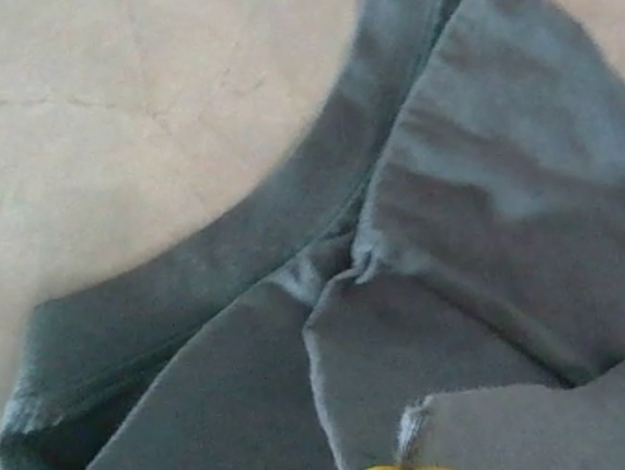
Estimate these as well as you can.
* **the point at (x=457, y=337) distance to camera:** 24.9 centimeters
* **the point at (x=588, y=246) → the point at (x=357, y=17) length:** 12.0 centimeters
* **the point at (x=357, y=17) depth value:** 24.5 centimeters
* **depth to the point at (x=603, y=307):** 26.9 centimeters
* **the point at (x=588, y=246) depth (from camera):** 26.7 centimeters
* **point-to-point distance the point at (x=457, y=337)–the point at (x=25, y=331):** 13.5 centimeters
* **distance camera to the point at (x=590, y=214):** 26.7 centimeters
